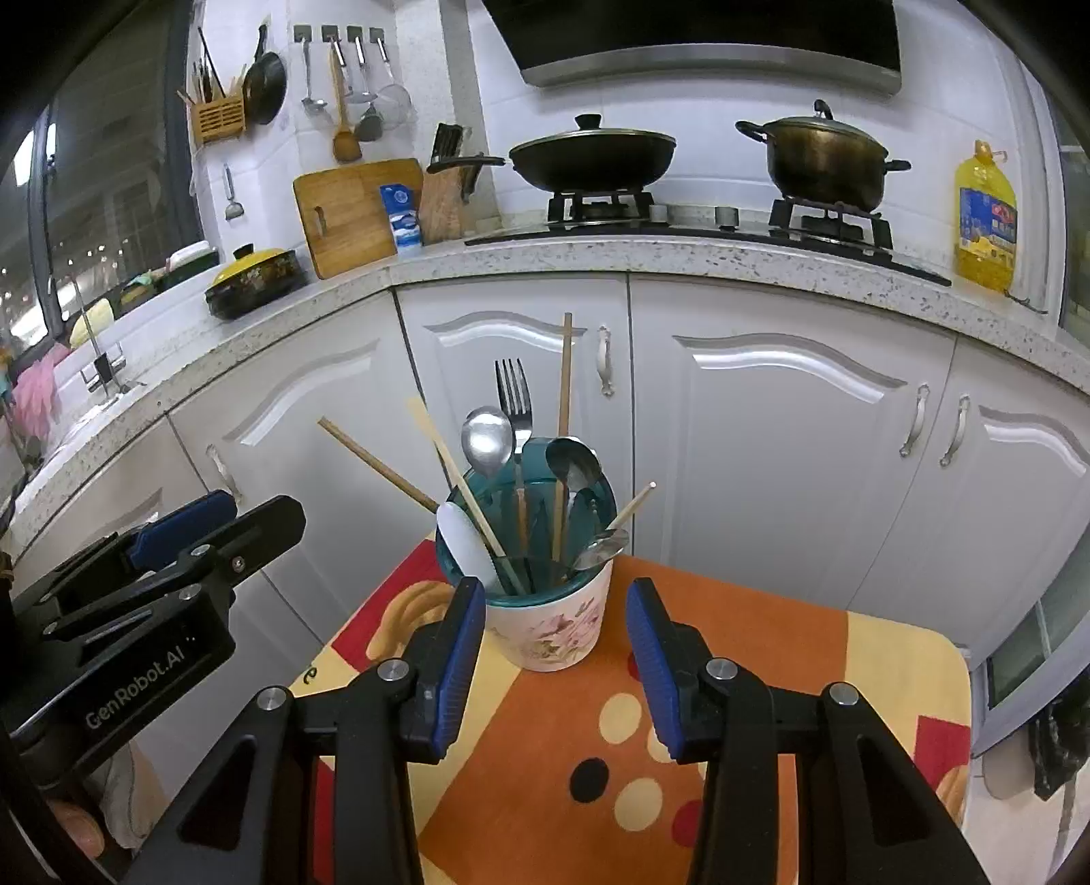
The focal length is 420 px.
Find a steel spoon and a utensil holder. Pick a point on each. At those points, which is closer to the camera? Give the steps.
Steel spoon: pixel (488, 440), depth ~ 29.6 cm
Utensil holder: pixel (549, 613), depth ~ 24.1 cm
Depths: 24.1 < 29.6
Answer: utensil holder
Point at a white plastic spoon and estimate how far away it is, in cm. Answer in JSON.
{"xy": [464, 545], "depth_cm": 23.6}
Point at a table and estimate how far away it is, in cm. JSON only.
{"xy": [784, 647], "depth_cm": 28.9}
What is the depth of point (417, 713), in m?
0.070
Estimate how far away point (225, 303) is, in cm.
65.2
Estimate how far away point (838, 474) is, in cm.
49.1
